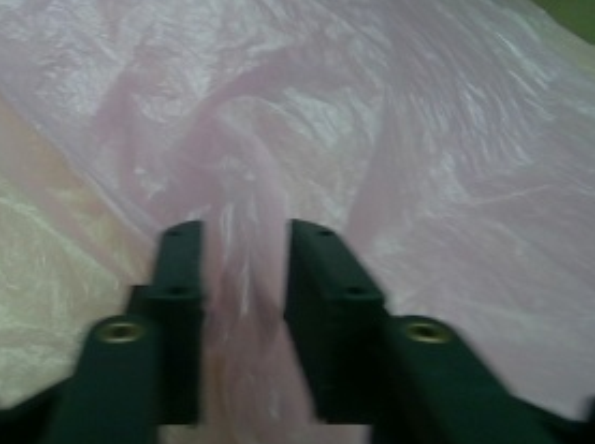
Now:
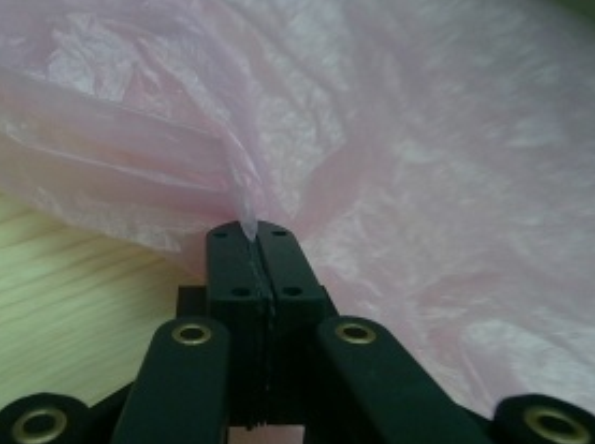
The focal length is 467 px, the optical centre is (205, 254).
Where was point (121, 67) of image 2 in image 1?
out of view
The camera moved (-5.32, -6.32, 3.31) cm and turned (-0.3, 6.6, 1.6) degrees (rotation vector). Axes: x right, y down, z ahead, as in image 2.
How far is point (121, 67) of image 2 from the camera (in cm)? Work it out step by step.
In image 1: out of view, so can't triangulate
Estimated depth ≈ 15.0 cm
